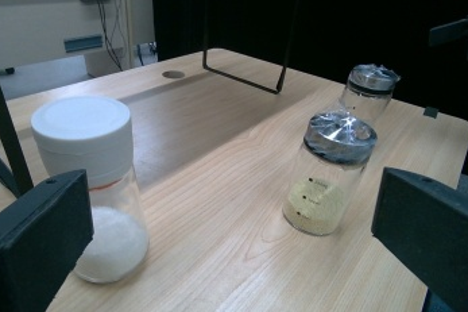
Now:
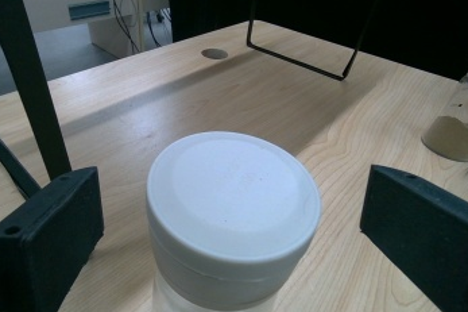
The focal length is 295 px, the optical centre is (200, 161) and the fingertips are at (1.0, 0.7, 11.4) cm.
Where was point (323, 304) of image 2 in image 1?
[204, 242]
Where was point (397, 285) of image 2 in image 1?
[267, 230]
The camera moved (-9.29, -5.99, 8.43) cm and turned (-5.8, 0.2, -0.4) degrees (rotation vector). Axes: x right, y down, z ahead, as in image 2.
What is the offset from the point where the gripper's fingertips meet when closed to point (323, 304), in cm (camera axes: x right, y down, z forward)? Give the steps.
Same point in image 1: (204, 242)
Lens distortion: small
With the camera's turn undone = (204, 242) rotated by (5.8, -0.2, 0.4) degrees = (202, 211)
Shift in x = 202 - 323 = -121 px
Pixels from centre = 202 - 200 = 2 px
Depth = (focal length * move right - pixels from centre * move ahead) / shift = (295 * (-9.29) - 2 * 8.43) / (-121) = (-2740.55 - 16.86) / (-121) = -2757.41 / (-121) = 22.8 cm
Right of the camera ~ 9.6 cm
Down from the camera ~ 11.2 cm
From the fingertips = (right, down, depth) - fingertips = (9.6, 11.2, 22.8) - (1.0, 0.7, 11.4) = (8.6, 10.5, 11.4) cm
Between the fingers? no
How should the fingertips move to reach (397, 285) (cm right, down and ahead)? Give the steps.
Same point in image 1: (267, 230)
Lens distortion: small
With the camera's turn undone = (267, 230) rotated by (5.8, -0.2, 0.4) degrees = (264, 200)
Shift in x = 264 - 397 = -133 px
Pixels from centre = 264 - 200 = 64 px
Depth = (focal length * move right - pixels from centre * move ahead) / shift = (295 * (-9.29) - 64 * 8.43) / (-133) = (-2740.55 - 539.52) / (-133) = -3280.07 / (-133) = 24.7 cm
Right of the camera ~ 16.7 cm
Down from the camera ~ 10.5 cm
From the fingertips = (right, down, depth) - fingertips = (16.7, 10.5, 24.7) - (1.0, 0.7, 11.4) = (15.7, 9.8, 13.3) cm
Between the fingers? no
